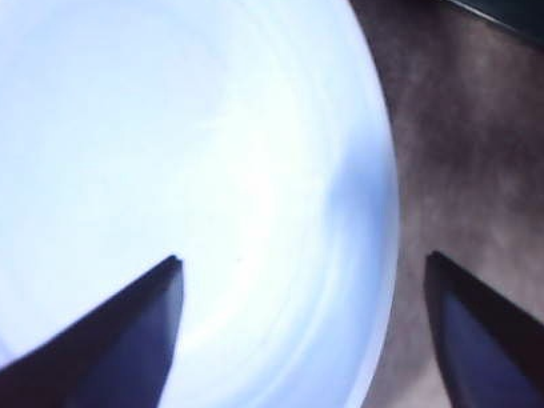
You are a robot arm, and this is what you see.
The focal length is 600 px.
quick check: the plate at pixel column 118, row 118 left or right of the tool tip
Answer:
Left.
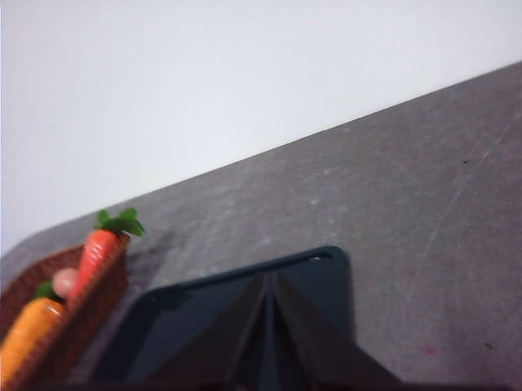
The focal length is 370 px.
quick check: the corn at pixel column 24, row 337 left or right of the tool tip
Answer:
Left.
